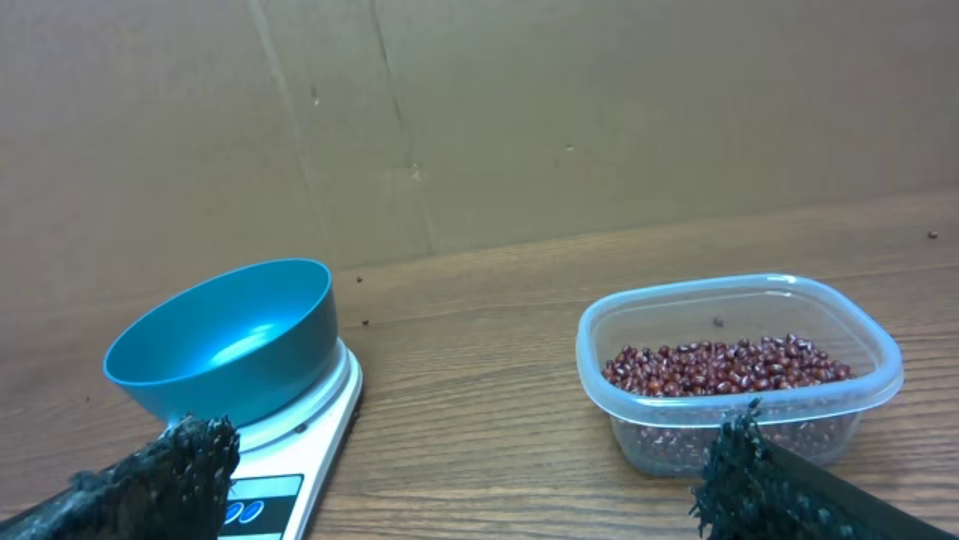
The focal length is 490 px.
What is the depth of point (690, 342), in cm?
33.8
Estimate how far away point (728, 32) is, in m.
0.498
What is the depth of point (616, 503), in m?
0.277
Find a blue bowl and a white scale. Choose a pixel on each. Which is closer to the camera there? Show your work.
Blue bowl: at (228, 375), depth: about 30.7 cm
White scale: at (291, 443), depth: about 34.3 cm
Compare the depths: 30.7 < 34.3
Closer: blue bowl
